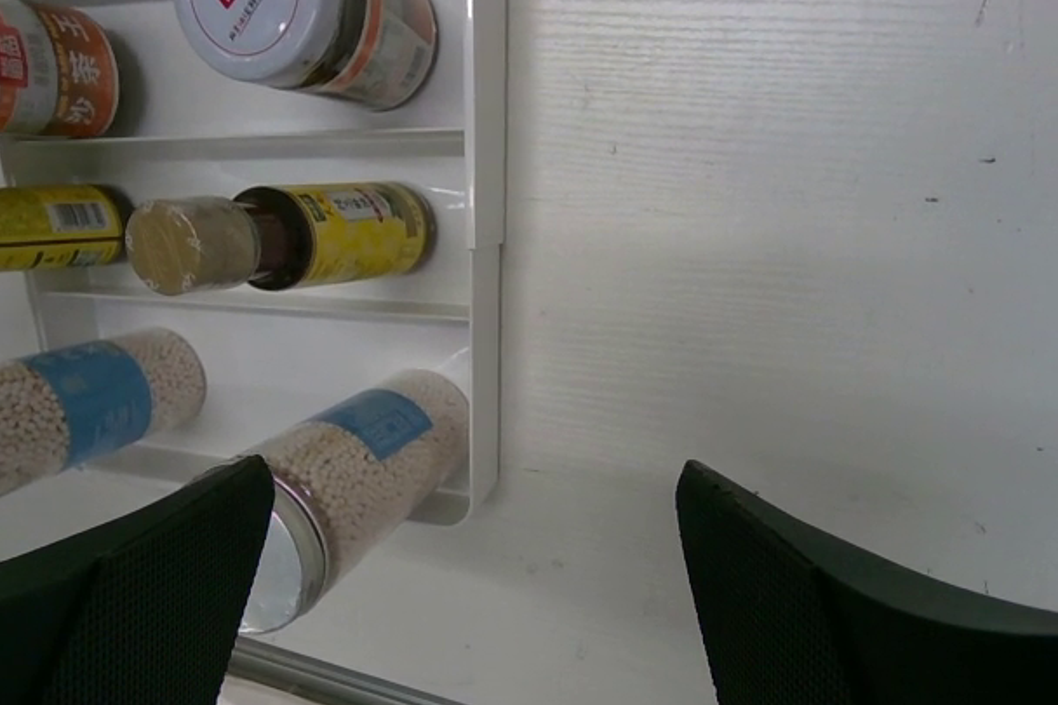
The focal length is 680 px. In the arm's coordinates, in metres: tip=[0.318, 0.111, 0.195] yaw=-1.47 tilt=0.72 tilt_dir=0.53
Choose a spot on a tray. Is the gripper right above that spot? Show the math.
Tray: at (197, 133)
Spot straight below the gripper: (624, 344)
Offset right in the image: about -0.229 m
Offset up in the image: about 0.101 m
Image right, in the arm's axes = (cos(yaw), sin(yaw)) = (cos(-1.47), sin(-1.47)) = (0.101, -0.995)
Image up, in the arm's axes = (-sin(yaw), cos(yaw)) = (0.995, 0.101)
Move = offset right * image right + offset up * image up = -0.229 * (0.101, -0.995) + 0.101 * (0.995, 0.101) = (0.077, 0.238) m
Target = tip + move = (0.318, 0.111) + (0.077, 0.238) = (0.395, 0.349) m
Length of the move = sqrt(0.077^2 + 0.238^2) = 0.250 m
Lined up (within 0.02 m)? 0.250 >= 0.02, so no
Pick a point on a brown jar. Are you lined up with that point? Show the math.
Brown jar: at (35, 228)
Spot straight below the gripper: (624, 344)
Offset right in the image: about -0.274 m
Offset up in the image: about 0.051 m
Image right, in the arm's axes = (cos(yaw), sin(yaw)) = (cos(-1.47), sin(-1.47)) = (0.101, -0.995)
Image up, in the arm's axes = (-sin(yaw), cos(yaw)) = (0.995, 0.101)
Move = offset right * image right + offset up * image up = -0.274 * (0.101, -0.995) + 0.051 * (0.995, 0.101) = (0.023, 0.278) m
Target = tip + move = (0.318, 0.111) + (0.023, 0.278) = (0.341, 0.389) m
Length of the move = sqrt(0.023^2 + 0.278^2) = 0.279 m
Lined up (within 0.02 m)? 0.279 >= 0.02, so no
